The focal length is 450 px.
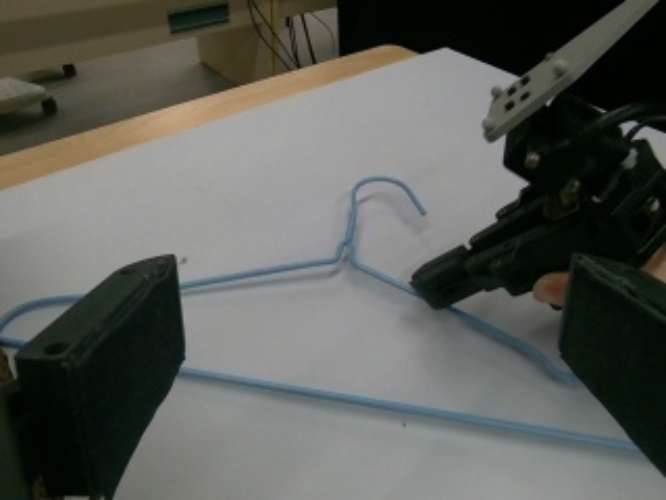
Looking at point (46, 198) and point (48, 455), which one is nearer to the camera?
point (48, 455)

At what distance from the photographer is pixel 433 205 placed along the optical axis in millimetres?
380

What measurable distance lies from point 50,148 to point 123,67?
1747 millimetres

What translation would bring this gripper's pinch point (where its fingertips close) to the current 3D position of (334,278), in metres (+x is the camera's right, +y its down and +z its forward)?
(-0.007, 0.012, 0.201)

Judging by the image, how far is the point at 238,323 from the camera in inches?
11.11

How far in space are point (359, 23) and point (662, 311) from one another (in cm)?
144.6

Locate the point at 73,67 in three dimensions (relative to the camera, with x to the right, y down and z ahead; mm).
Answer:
(-1078, -758, 1849)

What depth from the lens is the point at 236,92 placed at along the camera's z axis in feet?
1.819

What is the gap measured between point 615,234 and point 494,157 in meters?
0.264

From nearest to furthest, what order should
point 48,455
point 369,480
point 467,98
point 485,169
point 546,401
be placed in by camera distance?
point 48,455 < point 369,480 < point 546,401 < point 485,169 < point 467,98

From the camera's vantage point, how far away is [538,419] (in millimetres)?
246

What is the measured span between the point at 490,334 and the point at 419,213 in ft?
0.404

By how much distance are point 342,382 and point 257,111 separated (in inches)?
12.97

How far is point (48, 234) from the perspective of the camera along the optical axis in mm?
332

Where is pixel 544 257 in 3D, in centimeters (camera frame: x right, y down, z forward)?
(10.0, 0.4, 21.5)

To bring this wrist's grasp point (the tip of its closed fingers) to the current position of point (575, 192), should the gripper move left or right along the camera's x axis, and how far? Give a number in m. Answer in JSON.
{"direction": "right", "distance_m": 0.099}

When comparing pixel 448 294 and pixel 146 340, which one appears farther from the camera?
pixel 448 294

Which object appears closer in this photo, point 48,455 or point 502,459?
point 48,455

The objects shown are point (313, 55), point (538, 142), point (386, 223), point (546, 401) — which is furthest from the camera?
point (313, 55)

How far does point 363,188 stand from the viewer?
392mm

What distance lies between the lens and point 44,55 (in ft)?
3.869

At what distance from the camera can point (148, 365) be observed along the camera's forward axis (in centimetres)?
8.0

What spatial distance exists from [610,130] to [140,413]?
199mm

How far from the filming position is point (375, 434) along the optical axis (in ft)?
0.774

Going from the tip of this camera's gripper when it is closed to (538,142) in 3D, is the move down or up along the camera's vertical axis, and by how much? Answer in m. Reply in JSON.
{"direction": "up", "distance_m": 0.054}

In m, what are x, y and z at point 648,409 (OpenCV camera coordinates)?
(0.052, 0.026, 0.075)

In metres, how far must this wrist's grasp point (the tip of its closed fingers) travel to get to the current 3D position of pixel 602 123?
0.137
